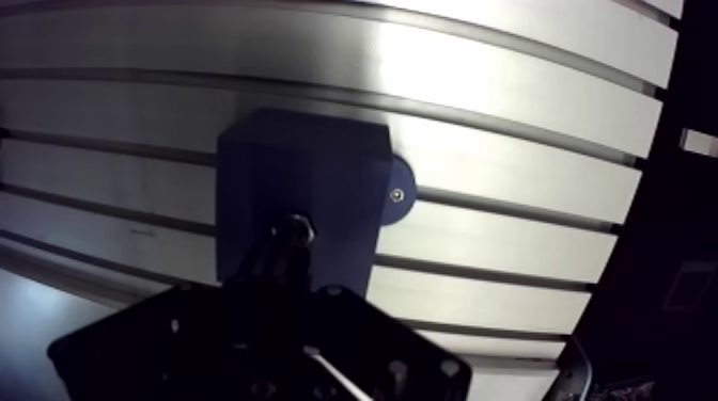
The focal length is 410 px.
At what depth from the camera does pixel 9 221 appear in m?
0.27

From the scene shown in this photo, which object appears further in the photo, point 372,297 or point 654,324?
point 654,324

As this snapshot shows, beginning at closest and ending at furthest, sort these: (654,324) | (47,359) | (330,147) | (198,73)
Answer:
(330,147), (198,73), (47,359), (654,324)

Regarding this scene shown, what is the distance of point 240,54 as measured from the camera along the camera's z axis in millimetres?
214

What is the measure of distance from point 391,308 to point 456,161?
0.11 m

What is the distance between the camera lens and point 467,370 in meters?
0.09

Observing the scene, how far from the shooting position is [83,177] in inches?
9.89

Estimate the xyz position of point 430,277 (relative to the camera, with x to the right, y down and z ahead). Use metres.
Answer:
(0.050, 0.044, 0.269)

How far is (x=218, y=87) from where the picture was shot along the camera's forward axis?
0.738 ft

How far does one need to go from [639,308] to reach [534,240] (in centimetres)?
167.0

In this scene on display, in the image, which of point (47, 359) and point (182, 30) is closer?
point (182, 30)

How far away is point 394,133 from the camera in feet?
0.76

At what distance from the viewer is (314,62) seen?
0.705 feet

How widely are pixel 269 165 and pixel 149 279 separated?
0.621ft

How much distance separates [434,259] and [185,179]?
0.557ft

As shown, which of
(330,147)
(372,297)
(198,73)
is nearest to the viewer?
(330,147)

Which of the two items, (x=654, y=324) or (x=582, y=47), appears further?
(x=654, y=324)

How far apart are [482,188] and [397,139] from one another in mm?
60

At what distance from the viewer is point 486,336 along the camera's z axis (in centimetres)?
29.0

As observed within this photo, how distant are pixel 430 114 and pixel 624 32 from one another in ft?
0.45

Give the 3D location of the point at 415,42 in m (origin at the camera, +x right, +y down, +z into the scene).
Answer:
(0.033, -0.092, 0.208)

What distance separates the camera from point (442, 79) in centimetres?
21.5

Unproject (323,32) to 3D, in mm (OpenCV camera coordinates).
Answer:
(-17, -98, 208)
